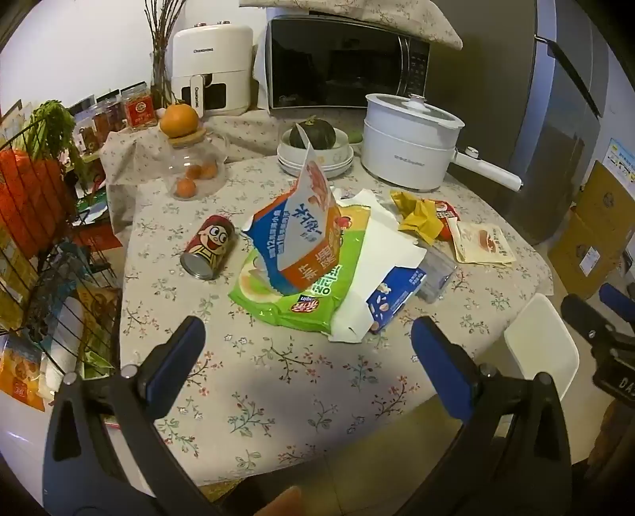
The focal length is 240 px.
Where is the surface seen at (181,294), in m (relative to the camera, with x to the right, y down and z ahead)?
(-0.169, 0.059, 0.292)

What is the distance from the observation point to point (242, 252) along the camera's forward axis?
13.88 inches

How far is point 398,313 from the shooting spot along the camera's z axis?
0.287m

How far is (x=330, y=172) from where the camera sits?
48.2 centimetres

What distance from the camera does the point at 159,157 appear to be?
0.544 metres

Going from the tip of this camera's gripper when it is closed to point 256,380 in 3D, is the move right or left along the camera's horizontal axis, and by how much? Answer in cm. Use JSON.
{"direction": "left", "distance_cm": 5.2}

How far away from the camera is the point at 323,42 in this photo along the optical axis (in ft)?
1.360

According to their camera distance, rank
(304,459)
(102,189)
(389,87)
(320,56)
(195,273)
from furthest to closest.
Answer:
(102,189)
(389,87)
(320,56)
(195,273)
(304,459)

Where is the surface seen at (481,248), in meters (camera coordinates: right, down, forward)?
(0.310, -0.003, 0.355)

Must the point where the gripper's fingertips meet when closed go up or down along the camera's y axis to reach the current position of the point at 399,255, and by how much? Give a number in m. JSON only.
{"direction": "up", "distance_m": 0.029}

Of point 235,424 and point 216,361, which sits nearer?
point 235,424

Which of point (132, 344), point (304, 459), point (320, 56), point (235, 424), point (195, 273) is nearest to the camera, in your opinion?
point (304, 459)

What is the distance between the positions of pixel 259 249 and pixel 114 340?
1.167 feet

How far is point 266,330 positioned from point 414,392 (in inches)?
7.17

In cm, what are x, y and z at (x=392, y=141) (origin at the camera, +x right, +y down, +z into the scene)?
(17.0, -21.7, 43.1)

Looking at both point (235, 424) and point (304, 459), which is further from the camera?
point (235, 424)

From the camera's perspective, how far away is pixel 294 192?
187mm

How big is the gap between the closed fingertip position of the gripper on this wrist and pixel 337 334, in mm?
137

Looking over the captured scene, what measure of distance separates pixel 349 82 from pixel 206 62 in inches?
14.61

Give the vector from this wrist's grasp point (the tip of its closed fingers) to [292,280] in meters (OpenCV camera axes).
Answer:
(-0.015, -0.003, 0.127)

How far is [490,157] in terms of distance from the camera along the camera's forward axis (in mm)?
542

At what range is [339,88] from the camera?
51.5 cm

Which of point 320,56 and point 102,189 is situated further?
point 102,189

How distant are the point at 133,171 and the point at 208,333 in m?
0.574

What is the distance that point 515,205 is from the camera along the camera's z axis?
0.512 m

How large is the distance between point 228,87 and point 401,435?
768mm

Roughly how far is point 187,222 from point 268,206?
0.282m
